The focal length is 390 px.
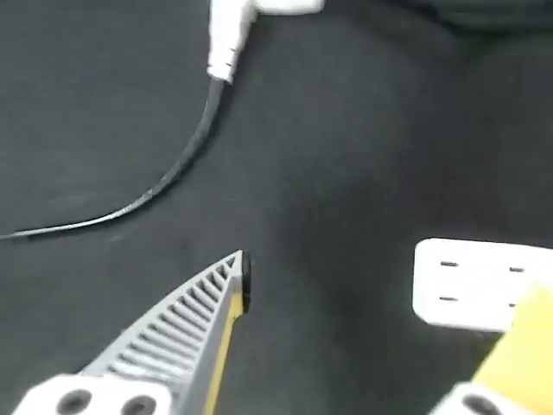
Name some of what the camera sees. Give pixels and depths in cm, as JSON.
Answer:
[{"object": "white outlet socket", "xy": [467, 285], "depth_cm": 13.2}]

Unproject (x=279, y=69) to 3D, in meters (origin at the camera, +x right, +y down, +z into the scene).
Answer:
(0.005, -0.061, 0.178)

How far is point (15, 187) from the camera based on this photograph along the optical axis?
184 millimetres

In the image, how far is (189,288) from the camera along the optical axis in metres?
0.106

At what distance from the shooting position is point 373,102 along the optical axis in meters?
0.170

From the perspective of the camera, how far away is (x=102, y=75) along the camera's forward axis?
0.618ft

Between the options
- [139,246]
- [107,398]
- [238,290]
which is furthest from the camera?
[139,246]

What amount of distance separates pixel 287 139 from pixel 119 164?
0.077 m

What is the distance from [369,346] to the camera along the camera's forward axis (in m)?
0.153

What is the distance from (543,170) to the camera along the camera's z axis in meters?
0.157

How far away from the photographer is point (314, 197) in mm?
165

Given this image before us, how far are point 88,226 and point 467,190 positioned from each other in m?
0.162

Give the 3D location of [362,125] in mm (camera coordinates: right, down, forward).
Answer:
(41, -33, 169)

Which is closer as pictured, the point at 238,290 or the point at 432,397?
the point at 238,290

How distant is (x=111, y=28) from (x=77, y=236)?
0.334 ft

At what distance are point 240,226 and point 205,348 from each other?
3.25 inches

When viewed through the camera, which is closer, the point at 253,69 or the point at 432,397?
the point at 432,397

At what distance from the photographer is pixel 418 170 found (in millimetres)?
162
